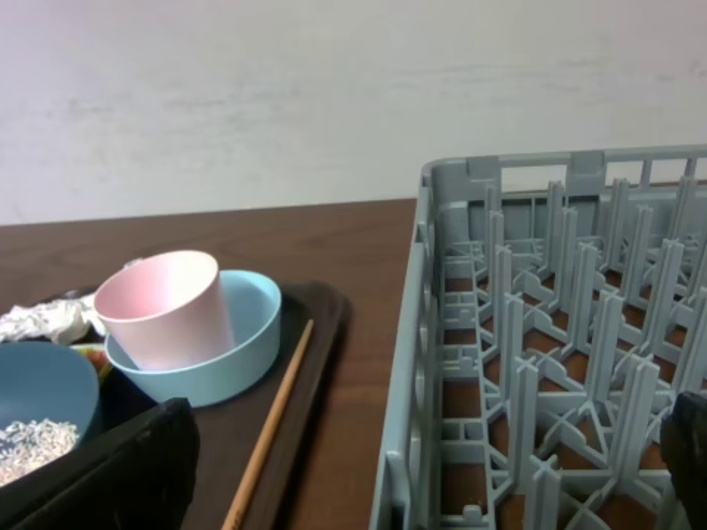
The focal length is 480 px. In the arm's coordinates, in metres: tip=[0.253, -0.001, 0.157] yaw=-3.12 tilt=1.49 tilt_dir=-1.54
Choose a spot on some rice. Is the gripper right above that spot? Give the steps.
Rice: at (22, 446)
Spot straight below the gripper: below the picture
Offset right in the picture ≈ -0.273 m
Offset up in the picture ≈ 0.140 m
Picture right, in the arm's axes = (cos(yaw), sin(yaw)) = (cos(-3.12), sin(-3.12)) = (-1.000, -0.022)
Picture up, in the arm's axes = (-sin(yaw), cos(yaw)) = (0.022, -1.000)
Move = offset right * picture right + offset up * picture up = -0.273 * (-1.000, -0.022) + 0.140 * (0.022, -1.000) = (0.276, -0.134) m
Goal = tip + move = (0.253, -0.001) + (0.276, -0.134) = (0.529, -0.135) m
Distance to move = sqrt(0.276^2 + (-0.134)^2) = 0.307 m
Lined up (within 0.02 m)? 0.307 >= 0.02, so no
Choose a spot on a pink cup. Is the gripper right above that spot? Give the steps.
Pink cup: at (167, 314)
Spot straight below the gripper: below the picture
Offset right in the picture ≈ -0.158 m
Offset up in the picture ≈ 0.160 m
Picture right, in the arm's axes = (cos(yaw), sin(yaw)) = (cos(-3.12), sin(-3.12)) = (-1.000, -0.022)
Picture up, in the arm's axes = (-sin(yaw), cos(yaw)) = (0.022, -1.000)
Move = offset right * picture right + offset up * picture up = -0.158 * (-1.000, -0.022) + 0.160 * (0.022, -1.000) = (0.162, -0.157) m
Goal = tip + move = (0.253, -0.001) + (0.162, -0.157) = (0.415, -0.158) m
Distance to move = sqrt(0.162^2 + (-0.157)^2) = 0.226 m
Lined up (within 0.02 m)? 0.226 >= 0.02, so no
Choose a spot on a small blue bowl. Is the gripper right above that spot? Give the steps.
Small blue bowl: at (25, 382)
Spot straight below the gripper: below the picture
Offset right in the picture ≈ -0.283 m
Offset up in the picture ≈ 0.172 m
Picture right, in the arm's axes = (cos(yaw), sin(yaw)) = (cos(-3.12), sin(-3.12)) = (-1.000, -0.022)
Picture up, in the arm's axes = (-sin(yaw), cos(yaw)) = (0.022, -1.000)
Move = offset right * picture right + offset up * picture up = -0.283 * (-1.000, -0.022) + 0.172 * (0.022, -1.000) = (0.287, -0.166) m
Goal = tip + move = (0.253, -0.001) + (0.287, -0.166) = (0.540, -0.167) m
Distance to move = sqrt(0.287^2 + (-0.166)^2) = 0.332 m
Lined up (within 0.02 m)? 0.332 >= 0.02, so no
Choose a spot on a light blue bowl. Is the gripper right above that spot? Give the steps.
Light blue bowl: at (209, 382)
Spot straight below the gripper: below the picture
Offset right in the picture ≈ -0.152 m
Offset up in the picture ≈ 0.165 m
Picture right, in the arm's axes = (cos(yaw), sin(yaw)) = (cos(-3.12), sin(-3.12)) = (-1.000, -0.022)
Picture up, in the arm's axes = (-sin(yaw), cos(yaw)) = (0.022, -1.000)
Move = offset right * picture right + offset up * picture up = -0.152 * (-1.000, -0.022) + 0.165 * (0.022, -1.000) = (0.156, -0.162) m
Goal = tip + move = (0.253, -0.001) + (0.156, -0.162) = (0.409, -0.163) m
Distance to move = sqrt(0.156^2 + (-0.162)^2) = 0.225 m
Lined up (within 0.02 m)? 0.225 >= 0.02, so no
